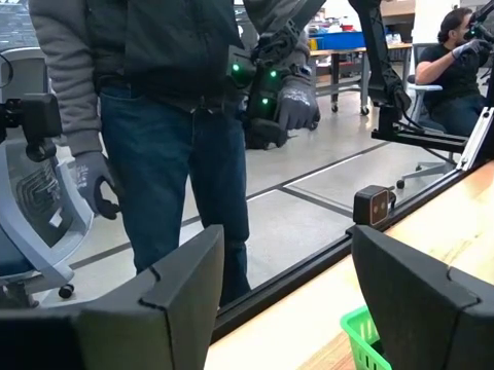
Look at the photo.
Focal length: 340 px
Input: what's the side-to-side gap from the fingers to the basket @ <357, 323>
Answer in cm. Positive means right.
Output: 7.0
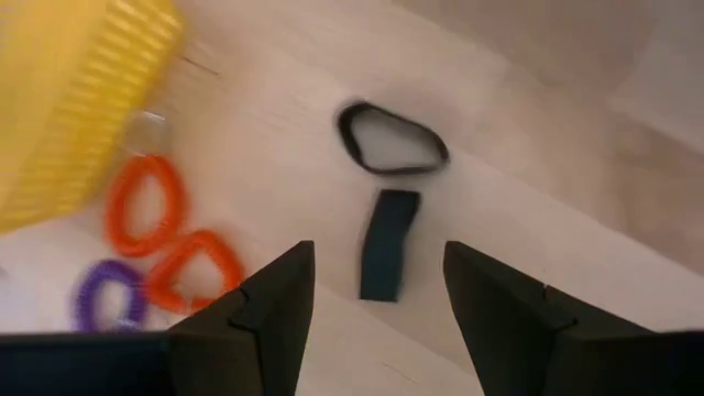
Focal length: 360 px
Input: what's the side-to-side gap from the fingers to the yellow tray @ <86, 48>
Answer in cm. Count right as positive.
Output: -11.6
